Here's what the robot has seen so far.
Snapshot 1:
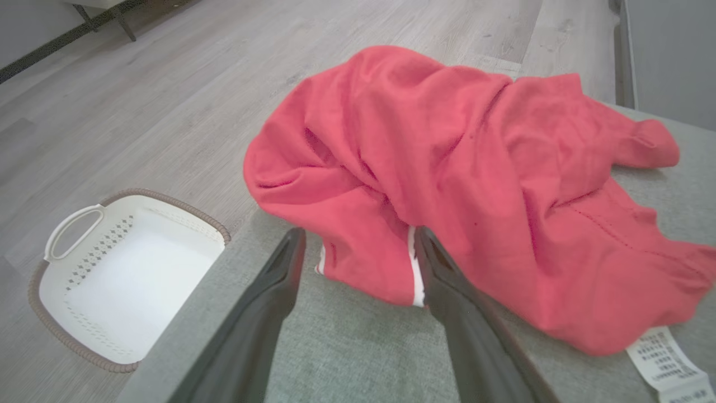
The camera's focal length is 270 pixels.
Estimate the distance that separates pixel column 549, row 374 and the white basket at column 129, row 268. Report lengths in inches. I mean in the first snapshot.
25.0 inches.
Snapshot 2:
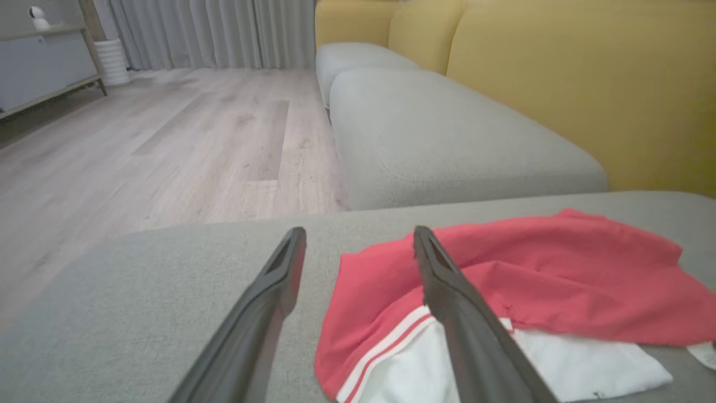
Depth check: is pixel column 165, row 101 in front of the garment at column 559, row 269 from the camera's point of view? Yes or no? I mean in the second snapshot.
No.
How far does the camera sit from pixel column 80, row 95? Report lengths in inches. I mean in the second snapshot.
83.8 inches.
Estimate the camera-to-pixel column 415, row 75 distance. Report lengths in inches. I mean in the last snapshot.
47.0 inches.
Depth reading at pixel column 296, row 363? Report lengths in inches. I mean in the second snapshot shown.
8.1 inches.
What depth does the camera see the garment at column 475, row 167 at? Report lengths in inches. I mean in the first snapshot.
5.4 inches.
